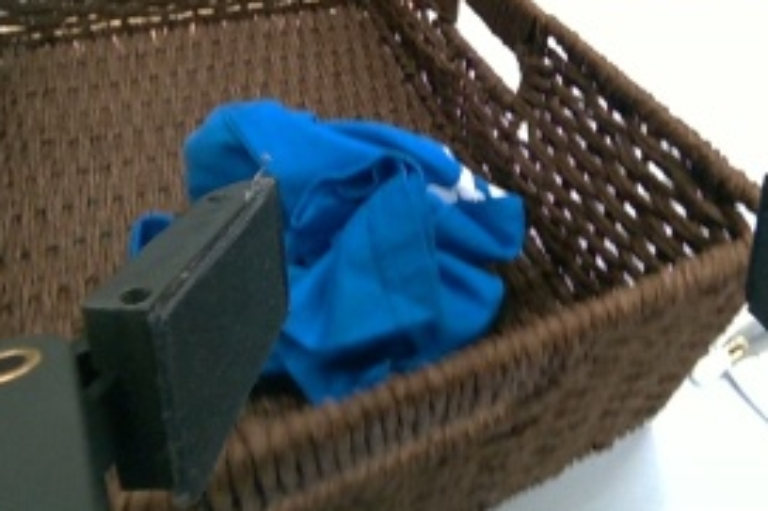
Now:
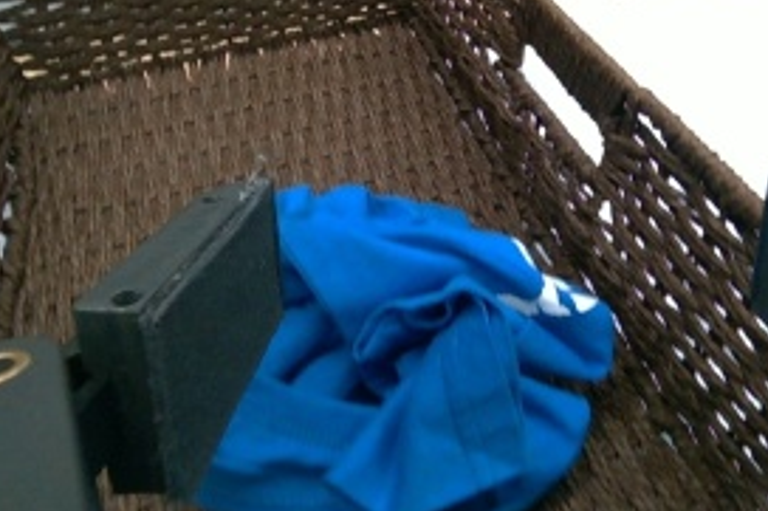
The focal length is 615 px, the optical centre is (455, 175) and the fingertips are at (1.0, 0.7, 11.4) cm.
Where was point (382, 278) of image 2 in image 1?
[319, 155]
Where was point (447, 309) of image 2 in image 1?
[373, 176]
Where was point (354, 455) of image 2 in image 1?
[292, 303]
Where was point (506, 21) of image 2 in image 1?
out of view
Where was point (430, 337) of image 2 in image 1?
[359, 204]
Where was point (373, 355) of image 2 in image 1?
[309, 222]
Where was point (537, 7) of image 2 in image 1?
out of view
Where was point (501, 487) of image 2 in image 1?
[418, 330]
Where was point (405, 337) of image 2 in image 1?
[337, 207]
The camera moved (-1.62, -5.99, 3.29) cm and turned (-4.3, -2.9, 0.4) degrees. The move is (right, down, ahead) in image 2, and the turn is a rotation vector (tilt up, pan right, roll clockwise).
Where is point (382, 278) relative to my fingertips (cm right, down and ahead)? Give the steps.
Same point in image 1: (319, 155)
Lens distortion: small
With the camera's turn undone = (319, 155) rotated by (4.3, 2.9, -0.4) degrees = (350, 110)
Shift in y = 110 - 278 = -168 px
Pixels from centre = 110 - 175 = -65 px
Depth = (focal length * move down - pixels from centre * move ahead) / shift = (615 * (-5.99) - (-65) * 3.29) / (-168) = (-3683.85 - (-213.85)) / (-168) = -3470 / (-168) = 20.7 cm
Right of the camera = (x - centre x) * depth / focal length = (382 - 455) * 20.7 / 615 = -2.5 cm
Down from the camera = (y - centre y) * depth / focal length = (278 - 175) * 20.7 / 615 = 3.5 cm
From the fingertips = (right, down, depth) - fingertips = (-2.5, 3.5, 20.7) - (1.0, 0.7, 11.4) = (-3.5, 2.8, 9.3) cm
Between the fingers? no
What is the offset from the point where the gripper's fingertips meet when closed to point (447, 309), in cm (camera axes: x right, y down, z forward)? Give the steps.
Same point in image 1: (373, 176)
Lens distortion: small
With the camera's turn undone = (373, 176) rotated by (4.3, 2.9, -0.4) degrees = (404, 130)
Shift in y = 130 - 309 = -179 px
Pixels from centre = 130 - 175 = -45 px
Depth = (focal length * move down - pixels from centre * move ahead) / shift = (615 * (-5.99) - (-45) * 3.29) / (-179) = (-3683.85 - (-148.05)) / (-179) = -3535.8 / (-179) = 19.8 cm
Right of the camera = (x - centre x) * depth / focal length = (447 - 455) * 19.8 / 615 = -0.3 cm
Down from the camera = (y - centre y) * depth / focal length = (309 - 175) * 19.8 / 615 = 4.3 cm
From the fingertips = (right, down, depth) - fingertips = (-0.3, 4.3, 19.8) - (1.0, 0.7, 11.4) = (-1.3, 3.6, 8.4) cm
Between the fingers? no
